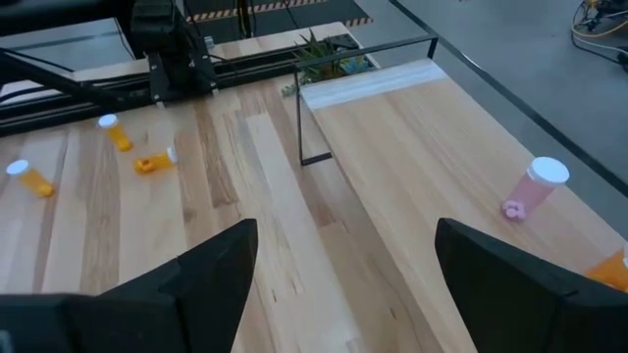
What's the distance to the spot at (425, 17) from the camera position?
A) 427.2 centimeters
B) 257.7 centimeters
B
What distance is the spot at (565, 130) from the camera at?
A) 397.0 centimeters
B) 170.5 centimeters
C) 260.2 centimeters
B
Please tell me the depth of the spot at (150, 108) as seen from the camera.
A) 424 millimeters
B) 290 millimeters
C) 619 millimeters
C
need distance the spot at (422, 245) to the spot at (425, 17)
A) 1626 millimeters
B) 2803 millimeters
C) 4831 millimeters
B
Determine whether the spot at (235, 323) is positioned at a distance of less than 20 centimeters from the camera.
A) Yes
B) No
A
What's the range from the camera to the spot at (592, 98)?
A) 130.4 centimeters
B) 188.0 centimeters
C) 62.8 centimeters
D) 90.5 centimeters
B
